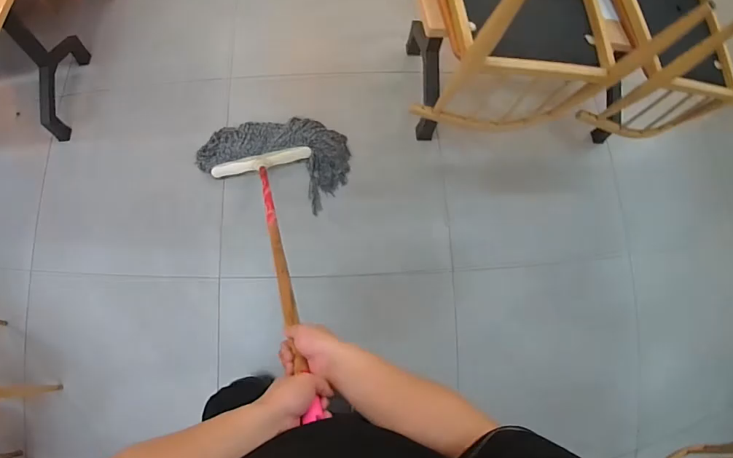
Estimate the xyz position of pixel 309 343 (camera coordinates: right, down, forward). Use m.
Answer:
(-0.072, 0.151, 0.575)

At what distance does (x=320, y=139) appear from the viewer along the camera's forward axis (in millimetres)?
1515

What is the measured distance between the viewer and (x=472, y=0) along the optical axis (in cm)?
93.3

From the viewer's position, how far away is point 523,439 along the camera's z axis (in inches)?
53.12

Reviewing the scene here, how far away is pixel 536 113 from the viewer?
109.6 centimetres

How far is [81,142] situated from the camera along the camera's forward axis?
1433mm

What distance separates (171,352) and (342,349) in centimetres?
98.4

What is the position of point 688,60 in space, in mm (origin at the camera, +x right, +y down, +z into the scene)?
(754, -346, 764)

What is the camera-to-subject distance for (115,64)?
1528mm

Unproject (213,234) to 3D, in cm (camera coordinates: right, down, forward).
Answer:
(-51.2, 2.3, 144.6)

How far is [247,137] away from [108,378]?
0.962m

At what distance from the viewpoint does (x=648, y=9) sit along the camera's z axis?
84.1cm

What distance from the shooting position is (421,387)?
1.547 ft

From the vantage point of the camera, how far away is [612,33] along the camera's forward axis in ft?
2.823
